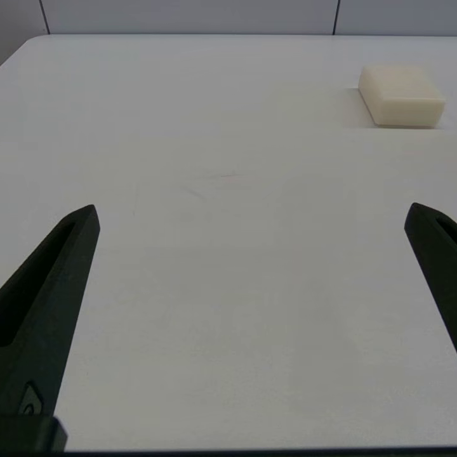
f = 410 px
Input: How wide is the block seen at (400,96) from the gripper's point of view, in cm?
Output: Probably around 7.7 centimeters.
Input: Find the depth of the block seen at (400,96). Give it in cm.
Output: 37.1 centimeters, roughly.
